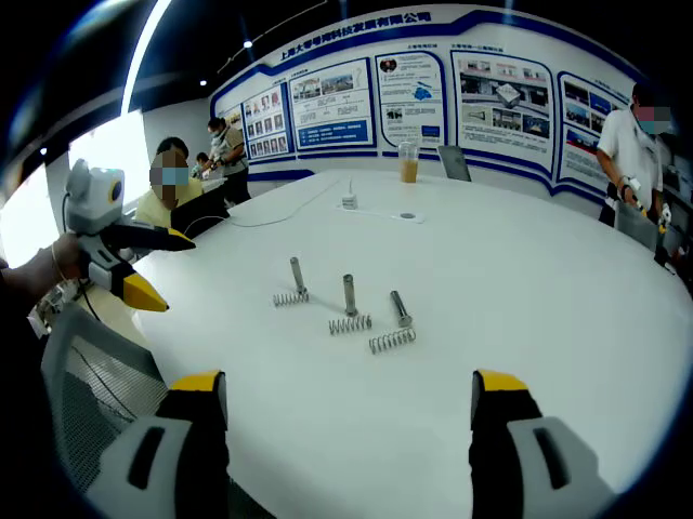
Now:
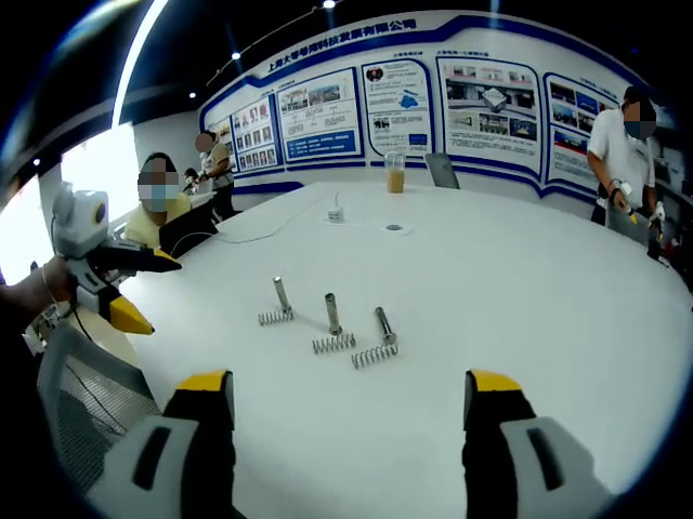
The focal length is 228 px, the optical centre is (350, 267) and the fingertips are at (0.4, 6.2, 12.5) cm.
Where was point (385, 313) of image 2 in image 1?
[400, 297]
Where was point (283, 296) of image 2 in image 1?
[298, 277]
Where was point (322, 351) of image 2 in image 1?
[337, 333]
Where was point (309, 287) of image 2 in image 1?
[322, 269]
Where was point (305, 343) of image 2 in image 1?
[321, 324]
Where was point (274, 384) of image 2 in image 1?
[287, 365]
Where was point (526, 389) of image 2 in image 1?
[532, 389]
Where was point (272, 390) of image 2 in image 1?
[285, 372]
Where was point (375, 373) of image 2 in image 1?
[389, 359]
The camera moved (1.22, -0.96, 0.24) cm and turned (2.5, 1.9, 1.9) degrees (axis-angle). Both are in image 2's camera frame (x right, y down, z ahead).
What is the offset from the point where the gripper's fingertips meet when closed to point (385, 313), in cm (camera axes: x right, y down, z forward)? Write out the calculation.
In image 1: (400, 297)
Lens distortion: small
With the camera's turn undone = (400, 297) rotated by (-2.5, -1.9, -1.9) degrees = (394, 305)
Parallax in x = 394 - 385 = 9 px, too small to triangulate
Estimated depth ≈ 30.8 cm
Right of the camera ≈ 4.8 cm
Down from the camera ≈ 6.4 cm
Offset = (right, down, depth) - fingertips = (4.8, 6.4, 30.8) - (0.4, 6.2, 12.5) = (4.4, 0.2, 18.3) cm
Would closing now pinch that exact spot? no
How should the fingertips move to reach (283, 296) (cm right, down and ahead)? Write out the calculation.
In image 1: (298, 277)
Lens distortion: small
With the camera's turn undone = (298, 277) rotated by (-2.5, -1.9, -1.9) degrees = (290, 289)
Parallax in x = 290 - 283 = 7 px, too small to triangulate
Estimated depth ≈ 31.4 cm
Right of the camera ≈ -9.6 cm
Down from the camera ≈ 4.2 cm
Offset = (right, down, depth) - fingertips = (-9.6, 4.2, 31.4) - (0.4, 6.2, 12.5) = (-10.0, -2.0, 18.9) cm
Would closing now pinch that exact spot? no
